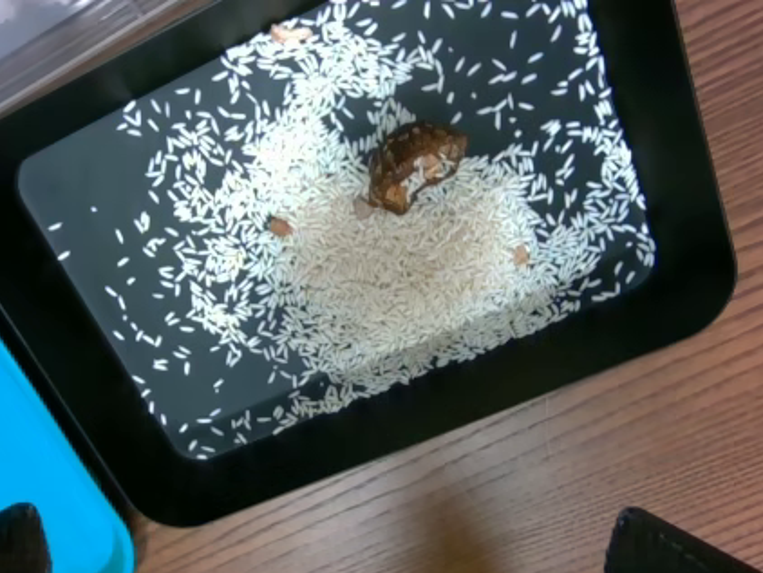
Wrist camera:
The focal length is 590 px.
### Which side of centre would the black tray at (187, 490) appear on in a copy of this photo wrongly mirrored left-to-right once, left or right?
right

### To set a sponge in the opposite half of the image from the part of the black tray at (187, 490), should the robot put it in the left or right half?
right

